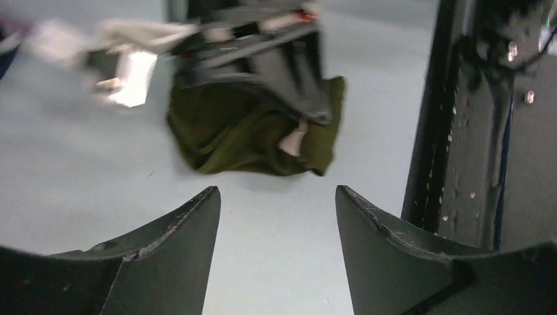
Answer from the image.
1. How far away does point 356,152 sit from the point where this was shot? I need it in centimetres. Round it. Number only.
29
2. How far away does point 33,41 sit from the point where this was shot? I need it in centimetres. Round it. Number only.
30
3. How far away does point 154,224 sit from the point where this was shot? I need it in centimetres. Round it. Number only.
9
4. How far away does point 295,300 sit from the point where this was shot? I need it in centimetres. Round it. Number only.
25
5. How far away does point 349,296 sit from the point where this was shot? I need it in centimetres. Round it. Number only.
25
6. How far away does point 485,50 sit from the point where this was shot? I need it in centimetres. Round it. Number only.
32
